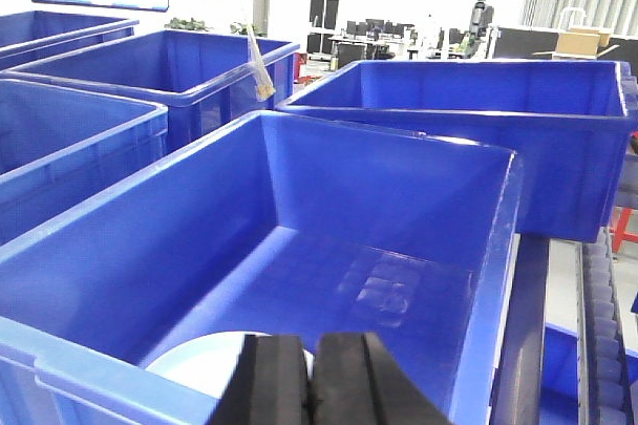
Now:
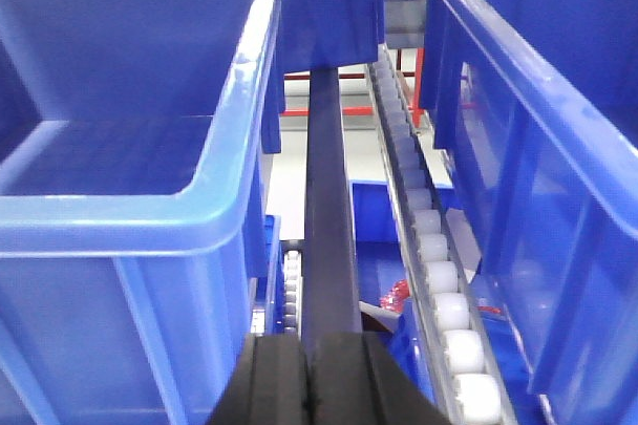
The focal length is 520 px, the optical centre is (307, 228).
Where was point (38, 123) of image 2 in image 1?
[274, 227]
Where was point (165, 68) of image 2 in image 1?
[390, 211]
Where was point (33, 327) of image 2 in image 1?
out of view
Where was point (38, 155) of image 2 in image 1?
[270, 260]
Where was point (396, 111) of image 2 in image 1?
[606, 299]
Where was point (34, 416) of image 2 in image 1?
out of view
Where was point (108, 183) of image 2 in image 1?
[321, 305]
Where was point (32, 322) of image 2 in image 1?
out of view
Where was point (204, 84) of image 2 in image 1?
[420, 232]
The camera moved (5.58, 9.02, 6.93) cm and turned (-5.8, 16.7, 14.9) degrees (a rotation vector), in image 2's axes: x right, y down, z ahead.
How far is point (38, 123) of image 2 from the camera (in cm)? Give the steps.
Same point in image 1: (274, 227)
Lens distortion: small
With the camera's turn undone = (274, 227) rotated by (5.8, -16.7, -14.9) degrees = (109, 202)
Parallax in y = 202 - 123 = 79 px
Pixels from centre = 202 - 228 = -26 px
Depth = (focal length · move down - pixels from centre · move ahead) / parallax = (520 · 9.02 - (-26) · 6.93) / 79 = (4690.4 - (-180.18)) / 79 = 4870.58 / 79 = 61.7 cm
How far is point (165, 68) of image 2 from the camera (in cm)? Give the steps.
Same point in image 1: (390, 211)
Lens distortion: small
With the camera's turn undone = (390, 211) rotated by (5.8, -16.7, -14.9) degrees = (225, 157)
Parallax in y = 157 - 68 = 89 px
Pixels from centre = 157 - 228 = -71 px
Depth = (focal length · move down - pixels from centre · move ahead) / parallax = (520 · 9.02 - (-71) · 6.93) / 89 = (4690.4 - (-492.03)) / 89 = 5182.43 / 89 = 58.2 cm
